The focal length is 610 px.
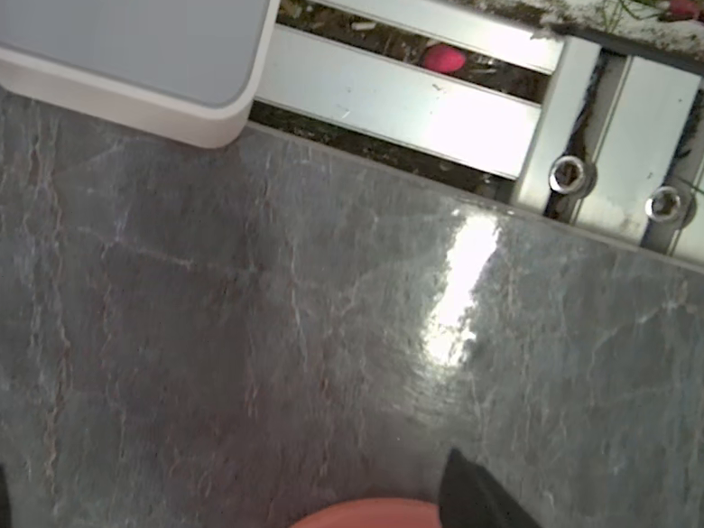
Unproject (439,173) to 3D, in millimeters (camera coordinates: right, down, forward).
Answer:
(24, -26, 187)

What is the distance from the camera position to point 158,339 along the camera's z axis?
166 millimetres

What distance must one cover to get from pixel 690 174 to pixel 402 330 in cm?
9.5

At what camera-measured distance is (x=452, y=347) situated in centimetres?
17.9

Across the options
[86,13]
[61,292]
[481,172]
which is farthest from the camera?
[481,172]

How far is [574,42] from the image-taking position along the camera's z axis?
18.1cm

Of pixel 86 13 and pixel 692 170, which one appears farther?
pixel 692 170

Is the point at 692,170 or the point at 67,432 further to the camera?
the point at 692,170

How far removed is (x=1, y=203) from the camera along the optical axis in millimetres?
148

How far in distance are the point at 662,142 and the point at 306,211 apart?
0.11 m

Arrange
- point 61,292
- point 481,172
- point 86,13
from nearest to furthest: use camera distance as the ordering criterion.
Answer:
point 86,13, point 61,292, point 481,172

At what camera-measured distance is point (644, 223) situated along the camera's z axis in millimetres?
199

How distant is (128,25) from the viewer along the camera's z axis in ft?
0.41

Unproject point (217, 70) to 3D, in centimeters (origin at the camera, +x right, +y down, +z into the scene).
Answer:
(-3.0, -4.1, 13.0)

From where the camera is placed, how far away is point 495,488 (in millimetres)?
92

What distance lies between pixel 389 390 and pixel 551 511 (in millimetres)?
55

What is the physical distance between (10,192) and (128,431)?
0.233 feet

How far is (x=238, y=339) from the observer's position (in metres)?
0.17

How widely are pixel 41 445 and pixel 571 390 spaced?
5.79 inches

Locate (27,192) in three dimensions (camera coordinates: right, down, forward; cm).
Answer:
(-8.6, -1.7, 14.9)

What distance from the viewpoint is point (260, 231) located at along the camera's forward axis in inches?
6.36

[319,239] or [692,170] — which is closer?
[319,239]

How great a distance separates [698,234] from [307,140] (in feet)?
0.39
